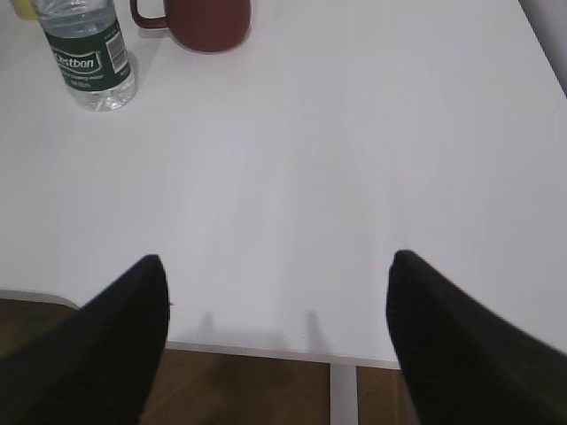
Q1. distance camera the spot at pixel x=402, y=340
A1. 11.0 cm

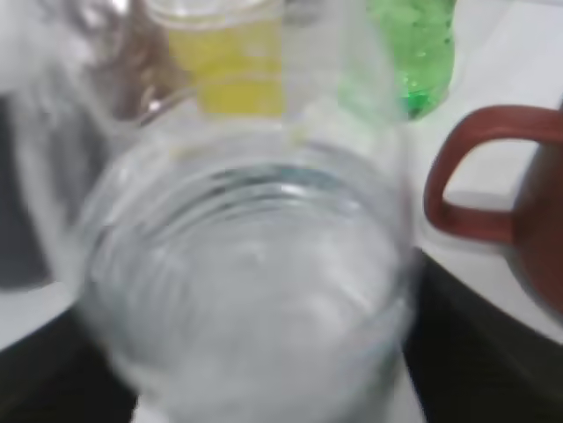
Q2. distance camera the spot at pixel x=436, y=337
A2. 9.6 cm

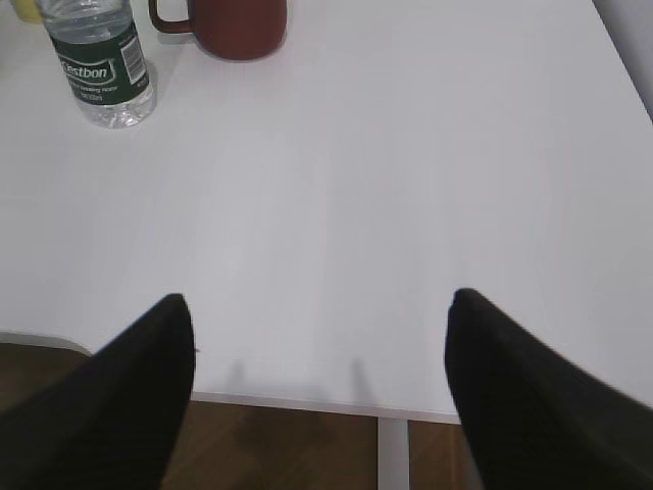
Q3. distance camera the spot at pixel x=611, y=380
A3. 30.6 cm

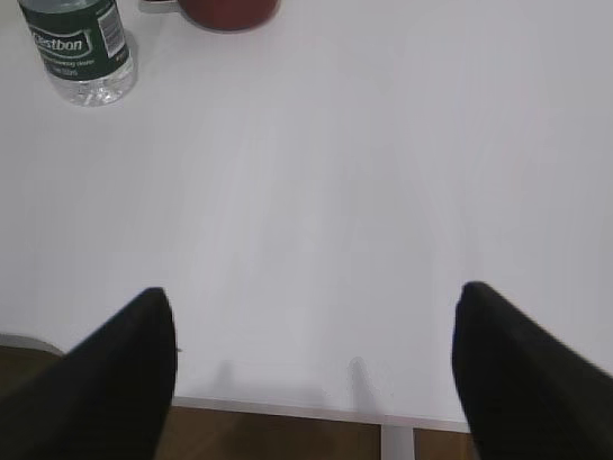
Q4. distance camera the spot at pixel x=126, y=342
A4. 9.4 cm

